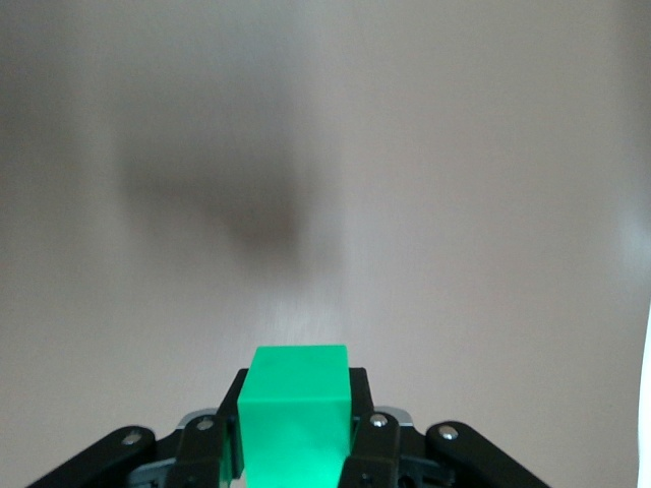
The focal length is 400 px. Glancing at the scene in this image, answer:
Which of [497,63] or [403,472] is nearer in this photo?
[403,472]

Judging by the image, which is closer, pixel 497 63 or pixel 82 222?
pixel 82 222

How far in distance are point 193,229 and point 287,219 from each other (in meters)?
0.06

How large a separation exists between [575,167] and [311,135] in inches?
7.93

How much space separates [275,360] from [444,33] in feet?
0.83

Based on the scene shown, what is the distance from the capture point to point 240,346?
273 millimetres

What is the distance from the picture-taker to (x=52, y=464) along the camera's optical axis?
0.26 m

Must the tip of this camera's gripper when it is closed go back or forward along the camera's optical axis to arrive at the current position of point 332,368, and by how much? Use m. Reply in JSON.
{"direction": "back", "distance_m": 0.027}

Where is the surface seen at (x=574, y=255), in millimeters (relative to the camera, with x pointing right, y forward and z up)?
(190, 302, -8)

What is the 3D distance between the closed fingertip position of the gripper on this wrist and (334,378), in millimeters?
39

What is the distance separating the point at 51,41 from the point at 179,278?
0.549 ft

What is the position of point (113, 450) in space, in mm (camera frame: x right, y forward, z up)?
(-56, 102, -54)

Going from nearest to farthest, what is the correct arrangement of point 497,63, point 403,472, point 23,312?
point 403,472, point 23,312, point 497,63

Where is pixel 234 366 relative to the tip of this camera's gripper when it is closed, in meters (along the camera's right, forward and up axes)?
(-0.054, 0.110, -0.025)

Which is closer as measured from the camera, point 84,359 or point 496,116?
point 84,359

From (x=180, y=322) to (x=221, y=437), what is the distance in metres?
0.17

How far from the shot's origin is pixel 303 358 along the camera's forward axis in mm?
144

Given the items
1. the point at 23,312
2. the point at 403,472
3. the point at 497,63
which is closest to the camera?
the point at 403,472

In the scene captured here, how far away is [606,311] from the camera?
0.31 m

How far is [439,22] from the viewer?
0.28 metres

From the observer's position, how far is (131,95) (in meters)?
0.25

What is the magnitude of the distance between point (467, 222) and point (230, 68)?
197 mm

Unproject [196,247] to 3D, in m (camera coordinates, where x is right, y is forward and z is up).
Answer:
(-0.088, 0.264, -0.001)

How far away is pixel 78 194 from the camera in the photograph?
9.92 inches

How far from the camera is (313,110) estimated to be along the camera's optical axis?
0.878 ft

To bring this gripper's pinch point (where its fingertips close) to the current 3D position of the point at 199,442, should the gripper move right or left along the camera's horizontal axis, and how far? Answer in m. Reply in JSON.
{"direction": "left", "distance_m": 0.024}

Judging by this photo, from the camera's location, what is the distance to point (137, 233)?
0.26 metres
